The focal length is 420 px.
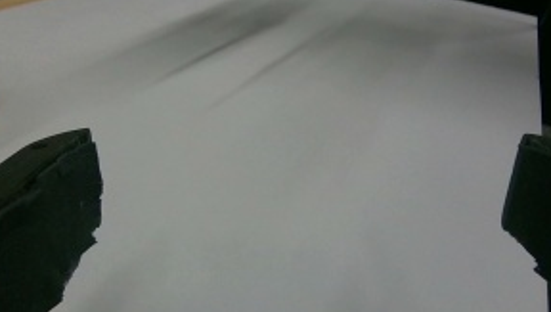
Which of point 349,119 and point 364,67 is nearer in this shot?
point 349,119

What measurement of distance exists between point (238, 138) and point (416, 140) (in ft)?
0.398

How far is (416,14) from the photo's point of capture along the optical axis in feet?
1.677

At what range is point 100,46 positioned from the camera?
36.2 centimetres

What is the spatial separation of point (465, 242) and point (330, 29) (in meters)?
0.292

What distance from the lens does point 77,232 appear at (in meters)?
0.082

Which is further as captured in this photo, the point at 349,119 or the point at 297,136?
the point at 349,119

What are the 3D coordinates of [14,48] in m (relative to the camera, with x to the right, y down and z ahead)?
(-0.227, -0.093, 0.346)

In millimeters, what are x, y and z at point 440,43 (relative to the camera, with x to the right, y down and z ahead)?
(175, -120, 439)

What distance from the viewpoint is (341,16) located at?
480 mm

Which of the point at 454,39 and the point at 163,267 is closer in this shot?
the point at 163,267

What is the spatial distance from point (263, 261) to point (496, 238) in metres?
0.123

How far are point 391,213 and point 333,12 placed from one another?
33.2cm

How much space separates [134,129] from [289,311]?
157mm

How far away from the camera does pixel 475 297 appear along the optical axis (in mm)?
190

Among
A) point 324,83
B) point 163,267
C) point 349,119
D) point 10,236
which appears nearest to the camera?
point 10,236

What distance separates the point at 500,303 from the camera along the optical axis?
7.44 inches

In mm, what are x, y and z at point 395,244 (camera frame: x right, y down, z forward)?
(59, 44, 211)

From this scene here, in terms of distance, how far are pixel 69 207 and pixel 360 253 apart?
0.153 metres

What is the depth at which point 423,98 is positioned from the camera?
0.337 metres

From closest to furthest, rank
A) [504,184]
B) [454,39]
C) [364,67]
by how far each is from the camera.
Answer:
1. [504,184]
2. [364,67]
3. [454,39]

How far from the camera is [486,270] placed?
20.3cm

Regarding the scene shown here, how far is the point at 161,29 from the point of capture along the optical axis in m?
0.405
